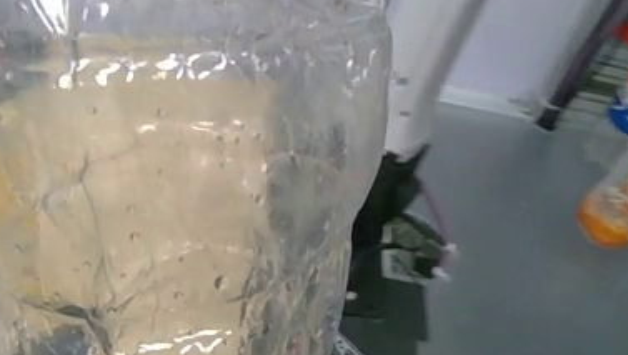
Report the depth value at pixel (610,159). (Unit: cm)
about 88.7 centimetres
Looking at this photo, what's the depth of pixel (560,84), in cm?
about 93.5 centimetres
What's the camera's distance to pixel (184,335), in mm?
about 91 millimetres
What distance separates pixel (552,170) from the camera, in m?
about 0.895 metres
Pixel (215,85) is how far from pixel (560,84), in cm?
about 90.8 centimetres
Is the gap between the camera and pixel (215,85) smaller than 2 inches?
no
